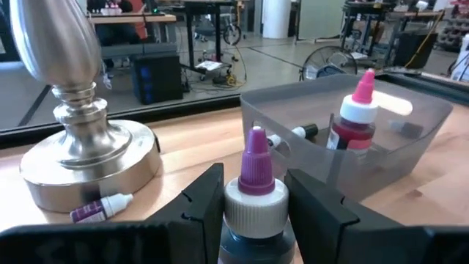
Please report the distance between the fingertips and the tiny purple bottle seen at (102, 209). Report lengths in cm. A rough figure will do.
16

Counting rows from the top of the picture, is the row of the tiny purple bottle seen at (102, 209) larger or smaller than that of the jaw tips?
Larger

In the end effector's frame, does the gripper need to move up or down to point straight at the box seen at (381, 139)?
down

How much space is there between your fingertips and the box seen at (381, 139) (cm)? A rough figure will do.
27

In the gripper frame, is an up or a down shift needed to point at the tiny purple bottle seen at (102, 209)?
down

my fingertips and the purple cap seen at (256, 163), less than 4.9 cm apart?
Yes

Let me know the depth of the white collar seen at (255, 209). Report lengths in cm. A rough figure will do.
8

